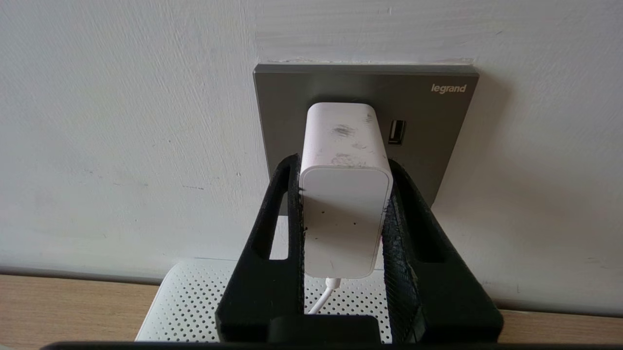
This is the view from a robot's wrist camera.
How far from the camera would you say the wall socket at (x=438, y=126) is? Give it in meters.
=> Approximately 0.136 m
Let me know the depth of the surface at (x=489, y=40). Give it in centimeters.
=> Approximately 11.7 cm
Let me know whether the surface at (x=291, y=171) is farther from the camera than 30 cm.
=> No
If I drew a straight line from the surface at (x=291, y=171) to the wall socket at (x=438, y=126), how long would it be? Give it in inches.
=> Approximately 2.7 in
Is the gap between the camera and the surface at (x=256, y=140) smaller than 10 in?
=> Yes
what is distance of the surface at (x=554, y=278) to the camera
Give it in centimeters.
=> Approximately 22.1 cm
